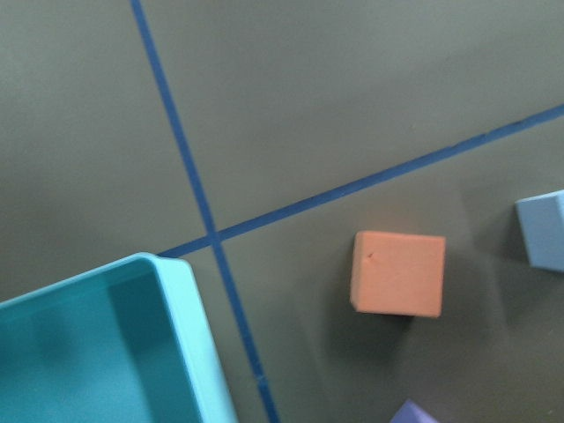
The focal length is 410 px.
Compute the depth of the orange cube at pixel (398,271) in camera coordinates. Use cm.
31.8 cm
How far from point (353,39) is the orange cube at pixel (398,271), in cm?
22.4 cm
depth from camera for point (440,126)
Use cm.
38.1 cm
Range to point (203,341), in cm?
34.2 cm
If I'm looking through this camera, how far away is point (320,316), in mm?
377 mm
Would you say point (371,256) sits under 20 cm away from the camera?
no
